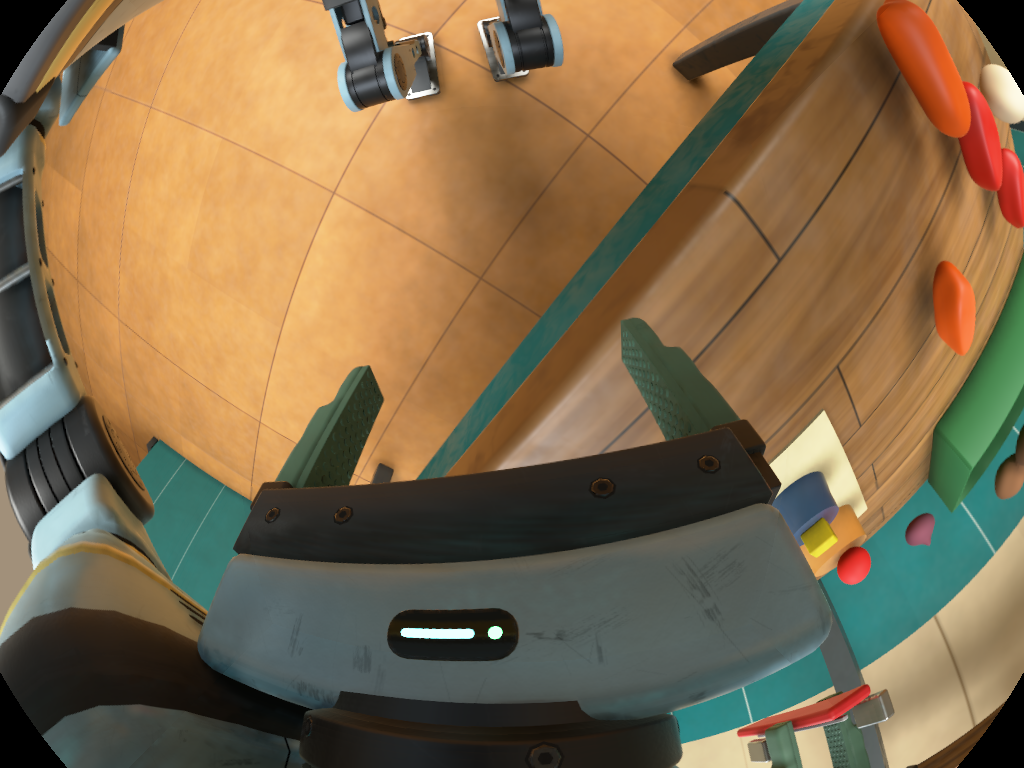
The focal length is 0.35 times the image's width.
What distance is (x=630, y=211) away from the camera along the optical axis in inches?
10.55

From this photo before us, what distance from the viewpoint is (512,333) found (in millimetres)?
1062

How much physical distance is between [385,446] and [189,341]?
38.20 inches

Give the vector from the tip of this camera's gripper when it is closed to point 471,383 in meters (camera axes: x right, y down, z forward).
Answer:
(-0.125, 0.008, 1.002)

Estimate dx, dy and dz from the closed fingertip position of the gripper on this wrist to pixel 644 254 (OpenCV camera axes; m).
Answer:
(0.090, -0.071, 0.049)

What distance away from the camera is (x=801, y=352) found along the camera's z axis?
0.663ft

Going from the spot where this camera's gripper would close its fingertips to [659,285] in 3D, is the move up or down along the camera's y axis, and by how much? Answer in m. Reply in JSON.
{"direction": "up", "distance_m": 0.045}

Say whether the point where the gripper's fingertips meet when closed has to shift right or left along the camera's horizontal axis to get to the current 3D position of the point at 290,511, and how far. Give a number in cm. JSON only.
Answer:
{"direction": "left", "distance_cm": 4.2}

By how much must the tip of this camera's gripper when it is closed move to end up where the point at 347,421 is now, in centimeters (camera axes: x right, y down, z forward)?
(-5.5, 2.4, -2.9)

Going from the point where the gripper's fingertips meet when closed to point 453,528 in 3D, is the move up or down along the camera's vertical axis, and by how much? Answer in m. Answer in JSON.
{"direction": "down", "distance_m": 0.035}

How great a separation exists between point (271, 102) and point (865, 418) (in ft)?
4.692

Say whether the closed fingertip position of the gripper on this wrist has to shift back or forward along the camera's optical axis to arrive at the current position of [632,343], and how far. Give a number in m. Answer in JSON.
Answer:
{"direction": "back", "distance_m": 0.024}

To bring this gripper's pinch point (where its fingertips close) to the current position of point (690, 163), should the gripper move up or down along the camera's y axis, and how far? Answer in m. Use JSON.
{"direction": "up", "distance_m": 0.158}

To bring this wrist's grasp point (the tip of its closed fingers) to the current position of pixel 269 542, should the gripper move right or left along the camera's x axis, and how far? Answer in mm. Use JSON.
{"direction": "left", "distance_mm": 43}

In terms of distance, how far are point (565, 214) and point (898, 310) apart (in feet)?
2.703

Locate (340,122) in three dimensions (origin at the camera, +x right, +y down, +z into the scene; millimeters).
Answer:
(-466, -711, 699)

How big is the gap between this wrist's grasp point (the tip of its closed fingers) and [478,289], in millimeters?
877

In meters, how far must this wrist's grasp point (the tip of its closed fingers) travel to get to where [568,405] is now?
0.085

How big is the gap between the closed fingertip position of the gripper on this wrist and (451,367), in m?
0.987

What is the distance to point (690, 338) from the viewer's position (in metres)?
0.197
